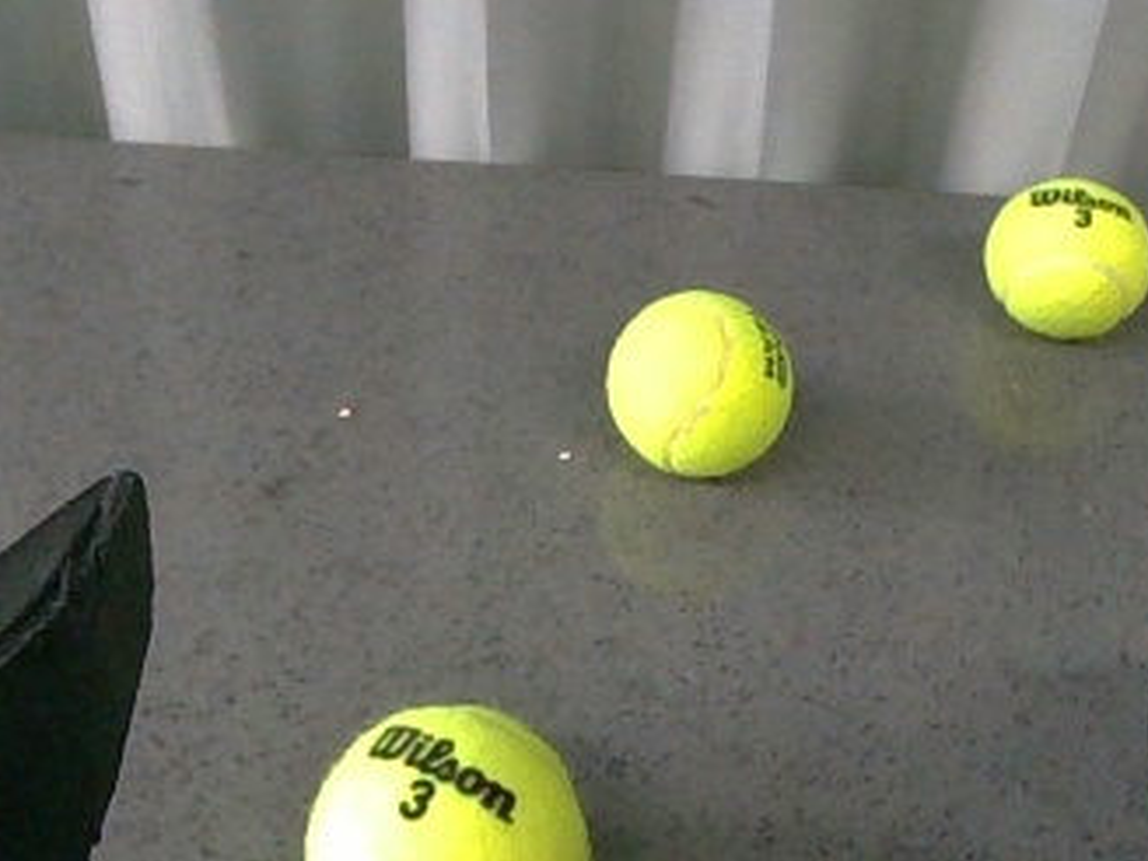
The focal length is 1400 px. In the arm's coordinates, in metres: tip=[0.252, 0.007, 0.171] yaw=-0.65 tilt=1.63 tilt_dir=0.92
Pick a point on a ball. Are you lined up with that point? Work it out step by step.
Ball: at (449, 848)
Spot straight below the gripper: below the picture
Gap right in the picture ≈ -0.032 m
Gap up in the picture ≈ 0.139 m
Picture right, in the arm's axes = (cos(yaw), sin(yaw)) = (cos(-0.65), sin(-0.65)) = (0.796, -0.605)
Picture up, in the arm's axes = (-sin(yaw), cos(yaw)) = (0.605, 0.796)
Move = gap right × picture right + gap up × picture up = -0.032 × (0.796, -0.605) + 0.139 × (0.605, 0.796) = (0.059, 0.130) m
Goal = tip + move = (0.252, 0.007) + (0.059, 0.130) = (0.311, 0.137) m
Distance to move = √(0.059² + 0.130²) = 0.143 m
Lined up (within 0.02 m)? 0.143 ≥ 0.02, so no
